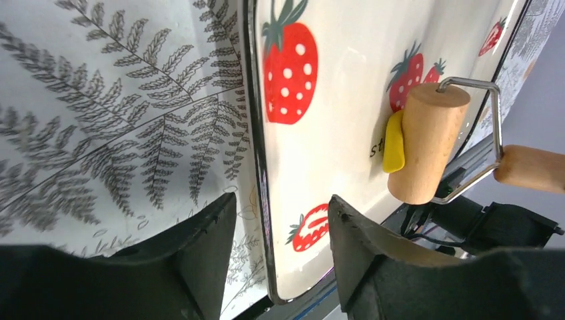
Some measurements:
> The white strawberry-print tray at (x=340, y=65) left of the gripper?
no
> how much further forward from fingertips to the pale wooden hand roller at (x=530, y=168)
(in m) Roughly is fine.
0.04 meters along the approach axis.
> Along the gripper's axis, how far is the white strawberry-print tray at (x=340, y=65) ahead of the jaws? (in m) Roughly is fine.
Around 0.07 meters to go.
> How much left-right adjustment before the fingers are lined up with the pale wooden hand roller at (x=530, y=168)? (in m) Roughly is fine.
Close to 0.17 meters right.
